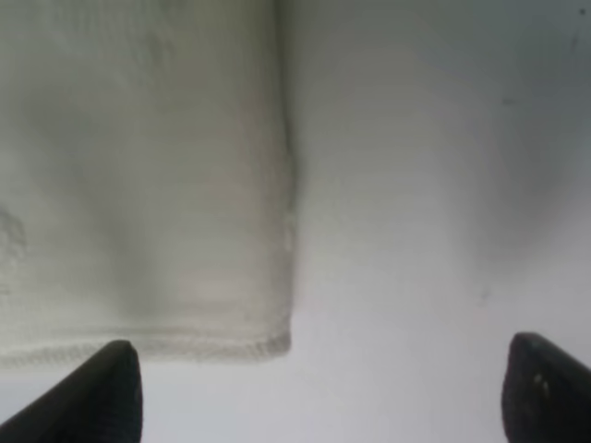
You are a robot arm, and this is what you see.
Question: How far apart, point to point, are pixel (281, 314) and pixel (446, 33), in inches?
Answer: roughly 3.2 inches

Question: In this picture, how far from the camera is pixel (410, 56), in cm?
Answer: Somewhere near 12.7 centimetres.

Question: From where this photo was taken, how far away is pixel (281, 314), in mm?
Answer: Pixel (281, 314) sits about 152 millimetres away.

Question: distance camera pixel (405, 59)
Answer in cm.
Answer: Somewhere near 12.7 centimetres.

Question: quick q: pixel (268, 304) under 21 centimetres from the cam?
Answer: Yes

